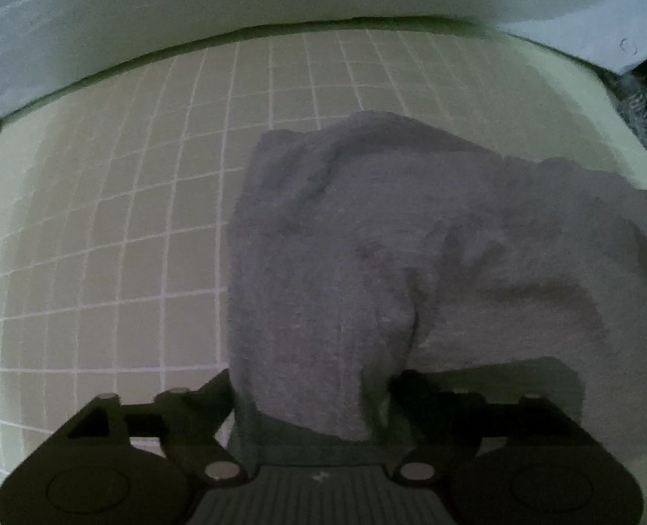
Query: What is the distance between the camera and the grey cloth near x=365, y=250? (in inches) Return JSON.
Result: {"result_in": 6.6}
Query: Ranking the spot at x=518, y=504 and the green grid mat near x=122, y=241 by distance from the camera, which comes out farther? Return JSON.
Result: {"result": "green grid mat near x=122, y=241"}
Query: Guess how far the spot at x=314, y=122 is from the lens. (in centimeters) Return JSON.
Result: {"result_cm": 25.6}
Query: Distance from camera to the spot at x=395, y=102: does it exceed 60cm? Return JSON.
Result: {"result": false}
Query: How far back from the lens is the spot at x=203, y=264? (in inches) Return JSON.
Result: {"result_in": 8.1}
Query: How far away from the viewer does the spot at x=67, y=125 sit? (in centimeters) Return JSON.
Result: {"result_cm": 28.0}
